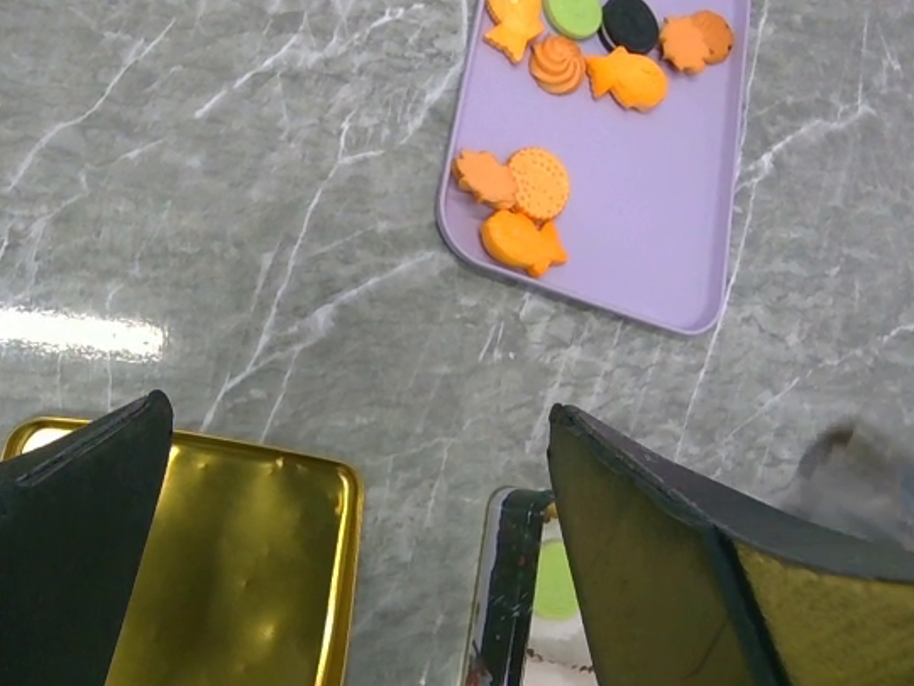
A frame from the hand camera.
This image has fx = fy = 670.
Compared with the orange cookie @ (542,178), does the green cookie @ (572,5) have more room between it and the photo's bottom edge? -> Yes.
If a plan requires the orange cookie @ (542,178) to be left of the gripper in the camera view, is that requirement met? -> No.
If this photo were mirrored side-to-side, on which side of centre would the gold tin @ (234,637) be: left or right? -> Right.
